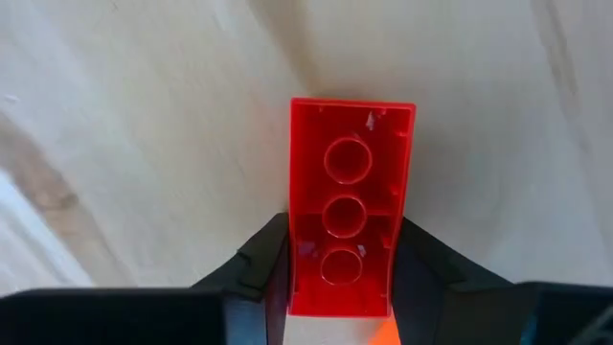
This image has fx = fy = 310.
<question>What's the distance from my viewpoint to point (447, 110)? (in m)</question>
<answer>around 0.102 meters</answer>
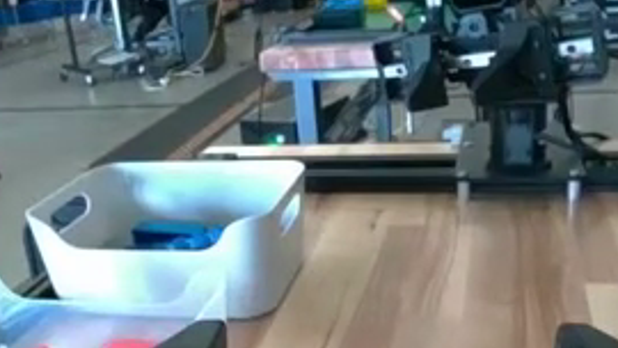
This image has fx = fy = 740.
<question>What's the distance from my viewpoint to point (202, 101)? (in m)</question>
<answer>around 4.837 meters</answer>
